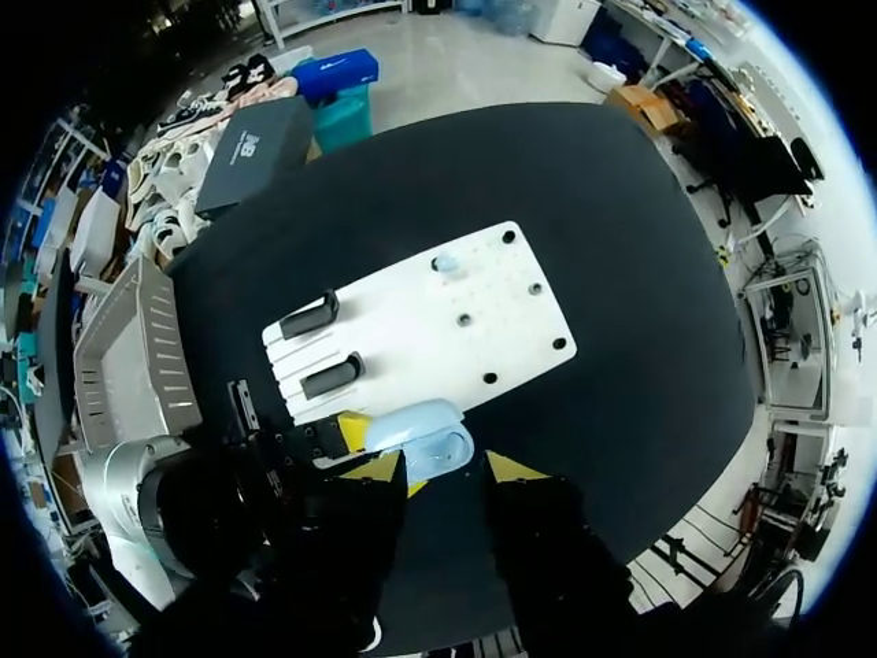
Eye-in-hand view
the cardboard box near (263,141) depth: 42 cm
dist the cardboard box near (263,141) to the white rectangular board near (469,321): 60 cm
